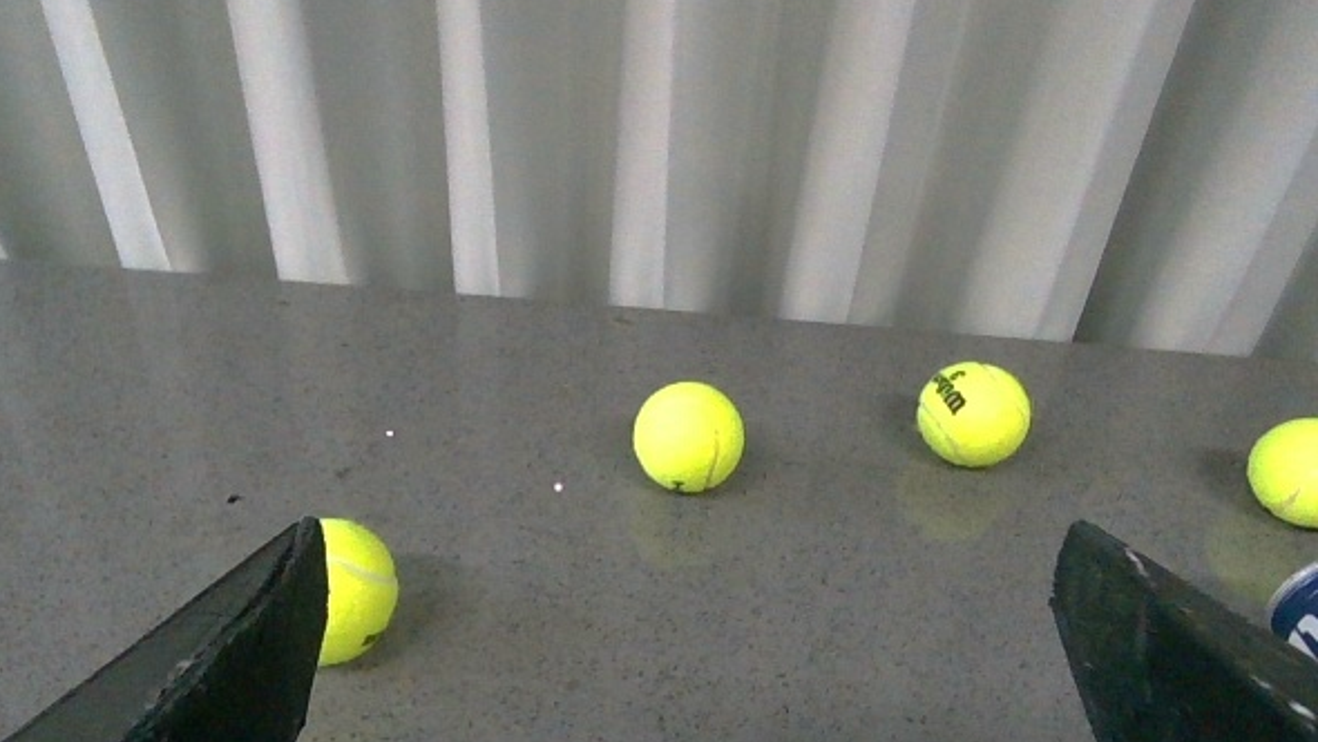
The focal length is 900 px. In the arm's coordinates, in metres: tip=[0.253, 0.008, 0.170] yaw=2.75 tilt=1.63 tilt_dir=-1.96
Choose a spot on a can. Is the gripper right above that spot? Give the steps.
Can: pixel (1296, 602)
Where the gripper would land: below the image
Error right in the image ≈ 0.282 m
Error up in the image ≈ 0.202 m
Image right, in the arm's axes = (cos(yaw), sin(yaw)) = (cos(2.75), sin(2.75)) = (-0.924, 0.382)
Image up, in the arm's axes = (-sin(yaw), cos(yaw)) = (-0.382, -0.924)
Move = error right × image right + error up × image up = 0.282 × (-0.924, 0.382) + 0.202 × (-0.382, -0.924) = (-0.338, -0.079) m
Goal = tip + move = (0.253, 0.008) + (-0.338, -0.079) = (-0.085, -0.071) m
Distance to move = √((-0.338)² + (-0.079)²) = 0.347 m
Lined up (within 0.02 m)? 0.347 ≥ 0.02, so no
